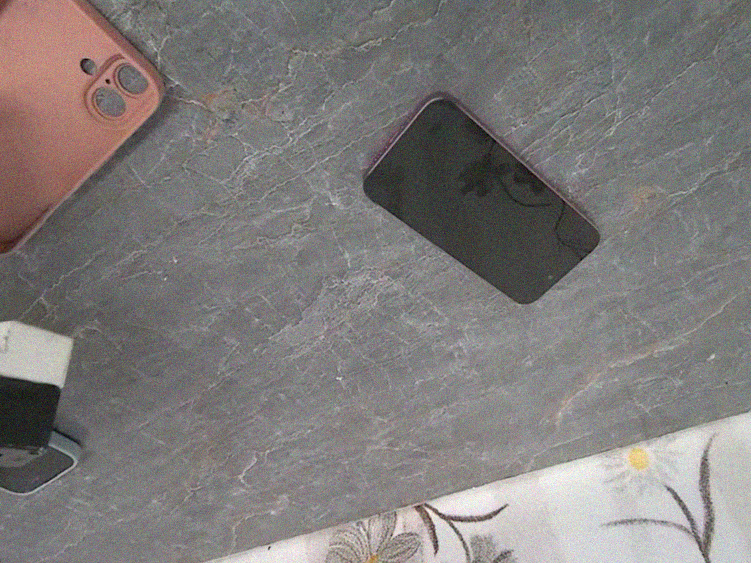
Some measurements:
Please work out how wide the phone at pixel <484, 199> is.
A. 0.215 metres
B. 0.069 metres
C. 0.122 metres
B
